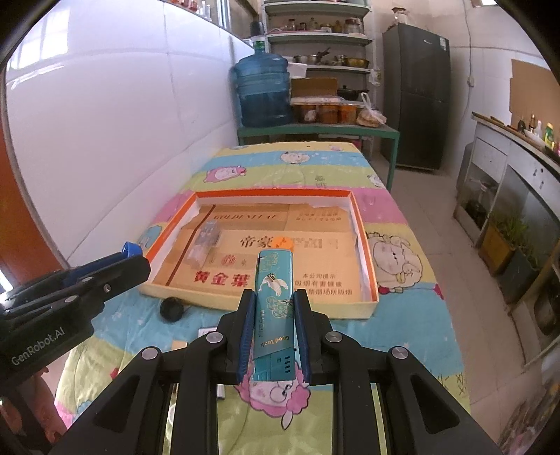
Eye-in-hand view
the surface at [315, 281] distance from the teal lighter at [274, 298]	14.4 centimetres
measured distance the surface at [365, 181] to the surface at [342, 197]	14.0 centimetres
depth at the teal lighter at [274, 298]	12.0 centimetres
depth reading for the surface at [421, 153]	163.1 centimetres
camera depth of the surface at [365, 181]	45.5 centimetres
the surface at [267, 187] z distance from camera	45.6 centimetres
true distance the surface at [273, 362] to the surface at [440, 366]	19.3 centimetres
